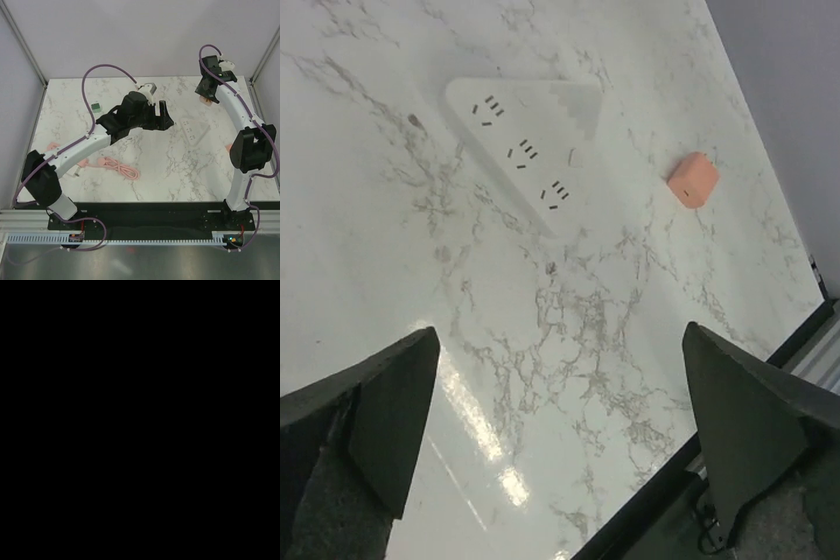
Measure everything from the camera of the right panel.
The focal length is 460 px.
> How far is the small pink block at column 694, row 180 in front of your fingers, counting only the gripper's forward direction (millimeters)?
300 mm forward.
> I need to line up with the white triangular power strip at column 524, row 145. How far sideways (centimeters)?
I'd say 3.0 cm left.
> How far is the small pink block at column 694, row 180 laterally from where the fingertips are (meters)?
Something like 0.137 m right.
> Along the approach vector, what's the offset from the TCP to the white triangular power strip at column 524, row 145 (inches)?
9.3 in from the fingertips.
